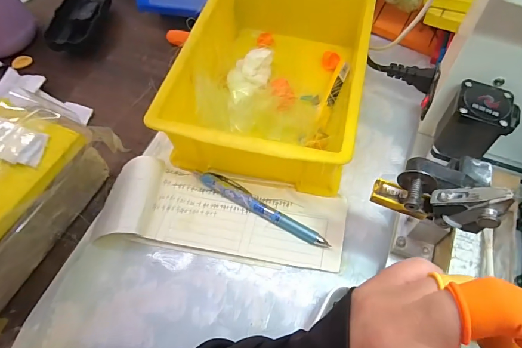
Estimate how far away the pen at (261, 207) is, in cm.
33.4
